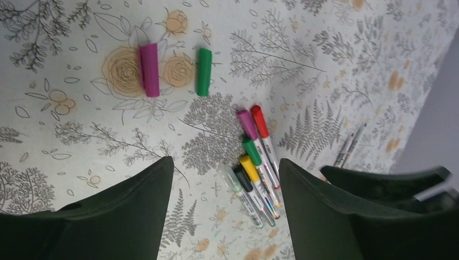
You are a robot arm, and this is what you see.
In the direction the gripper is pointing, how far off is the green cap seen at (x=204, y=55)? Roughly 10.1 cm ahead of the tips.
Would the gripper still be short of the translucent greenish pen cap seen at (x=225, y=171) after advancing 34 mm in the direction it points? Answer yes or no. Yes.
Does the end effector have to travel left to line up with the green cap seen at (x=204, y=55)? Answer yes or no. Yes.
